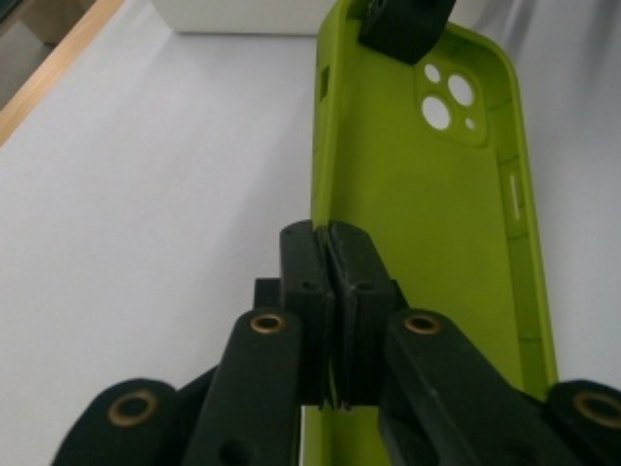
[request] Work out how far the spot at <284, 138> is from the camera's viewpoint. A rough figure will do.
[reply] It's 28 cm away.
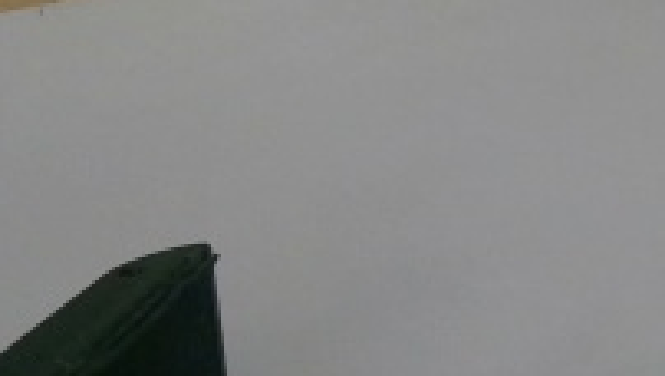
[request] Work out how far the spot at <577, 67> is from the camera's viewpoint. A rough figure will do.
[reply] It's 31 cm away.
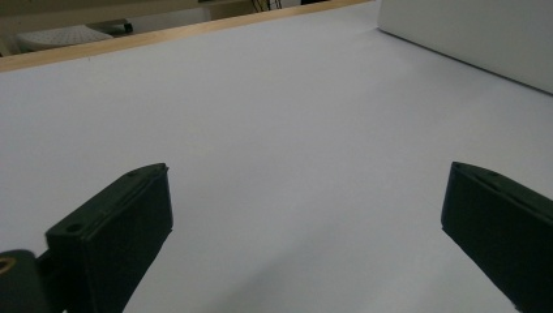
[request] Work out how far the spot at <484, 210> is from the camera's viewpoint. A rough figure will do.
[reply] It's 8 cm away.
